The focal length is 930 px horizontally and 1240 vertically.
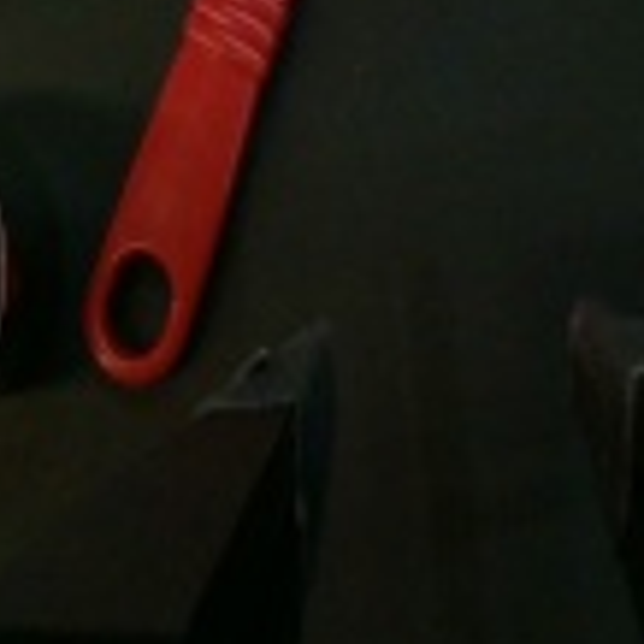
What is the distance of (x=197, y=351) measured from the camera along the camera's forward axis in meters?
0.229

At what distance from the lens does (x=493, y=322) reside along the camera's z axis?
0.718ft

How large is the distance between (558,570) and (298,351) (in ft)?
0.368

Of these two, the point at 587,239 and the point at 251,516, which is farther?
the point at 587,239

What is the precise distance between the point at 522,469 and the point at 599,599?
3.0 centimetres

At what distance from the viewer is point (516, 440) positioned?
219mm

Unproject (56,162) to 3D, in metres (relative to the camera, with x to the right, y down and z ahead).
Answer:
(-0.064, -0.029, 0.231)

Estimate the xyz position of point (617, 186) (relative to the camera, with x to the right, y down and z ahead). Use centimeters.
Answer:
(7.0, -2.4, 21.3)

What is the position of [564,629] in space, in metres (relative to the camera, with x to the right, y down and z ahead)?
(0.058, 0.055, 0.220)

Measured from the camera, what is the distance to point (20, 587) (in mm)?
86

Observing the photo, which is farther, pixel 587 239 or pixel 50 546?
pixel 587 239

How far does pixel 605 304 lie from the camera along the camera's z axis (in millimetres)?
215

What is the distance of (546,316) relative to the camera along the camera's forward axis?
21.7 centimetres

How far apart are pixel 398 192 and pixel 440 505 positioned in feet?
0.188

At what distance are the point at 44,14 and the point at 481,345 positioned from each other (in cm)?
12.2

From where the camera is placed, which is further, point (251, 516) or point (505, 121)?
point (505, 121)

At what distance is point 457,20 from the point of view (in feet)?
0.708

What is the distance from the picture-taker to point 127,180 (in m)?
0.229

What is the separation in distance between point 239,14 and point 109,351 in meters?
0.067

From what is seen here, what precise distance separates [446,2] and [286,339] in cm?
7.2

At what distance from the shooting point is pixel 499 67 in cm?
21.5
